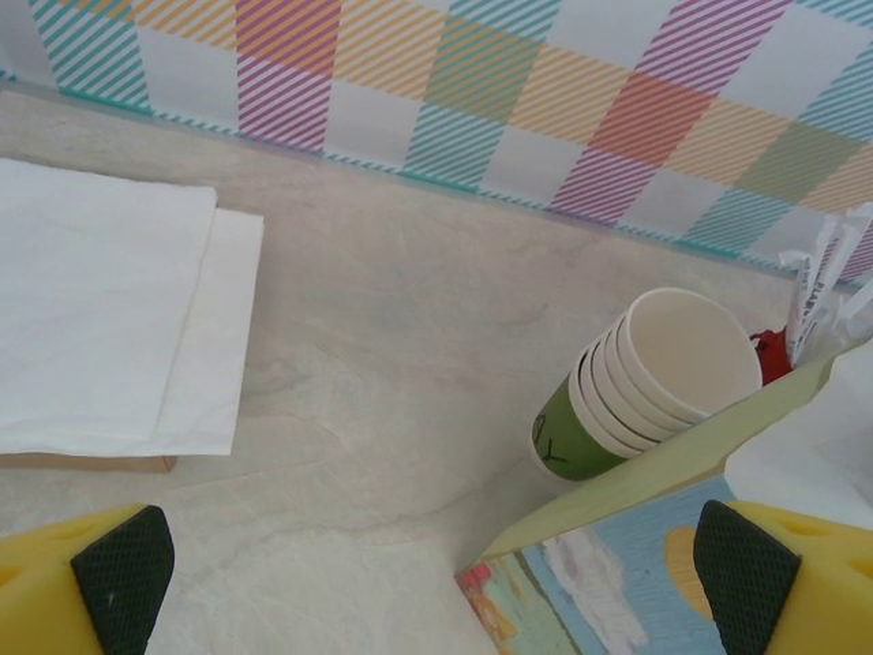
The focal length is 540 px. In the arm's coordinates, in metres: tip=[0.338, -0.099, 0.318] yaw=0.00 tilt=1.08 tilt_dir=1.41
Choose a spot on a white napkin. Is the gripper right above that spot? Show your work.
White napkin: pixel (101, 253)
Going straight down, the gripper lands at: (293, 648)
Error right in the picture ≈ -0.165 m
Error up in the picture ≈ 0.227 m
Picture right, in the arm's axes = (cos(yaw), sin(yaw)) = (cos(0.00), sin(0.00)) = (1.000, 0.000)
Picture up, in the arm's axes = (-sin(yaw), cos(yaw)) = (0.000, 1.000)
Move = error right * picture right + error up * picture up = -0.165 * (1.000, 0.000) + 0.227 * (0.000, 1.000) = (-0.165, 0.227) m
New position = tip + move = (0.338, -0.099) + (-0.165, 0.227) = (0.173, 0.128) m
Distance to move = sqrt((-0.165)^2 + 0.227^2) = 0.281 m
Lined up (within 0.02 m)? 0.281 >= 0.02, so no
